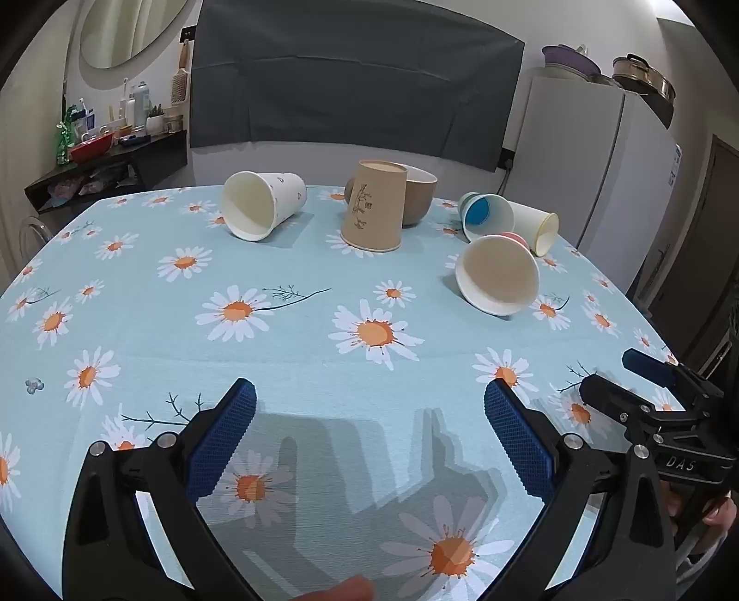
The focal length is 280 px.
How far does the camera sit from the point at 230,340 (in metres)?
0.174

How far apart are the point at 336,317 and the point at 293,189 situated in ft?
0.557

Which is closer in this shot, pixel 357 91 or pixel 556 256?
pixel 556 256

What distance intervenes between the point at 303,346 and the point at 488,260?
17.2 cm

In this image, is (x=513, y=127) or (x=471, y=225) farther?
(x=513, y=127)

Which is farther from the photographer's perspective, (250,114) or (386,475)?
(250,114)

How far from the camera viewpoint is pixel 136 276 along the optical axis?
0.671 feet

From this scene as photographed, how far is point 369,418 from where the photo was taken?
0.149 m

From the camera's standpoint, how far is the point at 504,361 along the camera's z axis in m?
0.199

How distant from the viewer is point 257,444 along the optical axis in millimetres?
125

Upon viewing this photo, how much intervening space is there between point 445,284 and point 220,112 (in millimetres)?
952

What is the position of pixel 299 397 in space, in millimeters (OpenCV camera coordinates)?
(-39, 55, 153)

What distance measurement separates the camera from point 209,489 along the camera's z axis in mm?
60

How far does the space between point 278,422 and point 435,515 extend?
95 millimetres

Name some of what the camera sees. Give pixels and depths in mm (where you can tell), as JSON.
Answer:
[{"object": "orange-banded cup", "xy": [498, 273], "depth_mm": 237}, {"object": "fridge", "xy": [596, 153]}, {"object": "brown bowl", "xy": [418, 194], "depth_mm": 321}, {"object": "brown cup", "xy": [373, 208], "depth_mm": 273}, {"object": "dark cloth", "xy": [350, 78], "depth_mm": 714}, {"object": "white heart-print cup", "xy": [260, 203], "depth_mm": 264}]

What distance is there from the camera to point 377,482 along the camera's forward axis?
120 millimetres

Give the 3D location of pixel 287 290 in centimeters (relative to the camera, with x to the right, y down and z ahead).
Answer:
(-6.6, -0.9, 22.5)

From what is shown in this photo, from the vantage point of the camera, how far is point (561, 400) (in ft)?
0.567
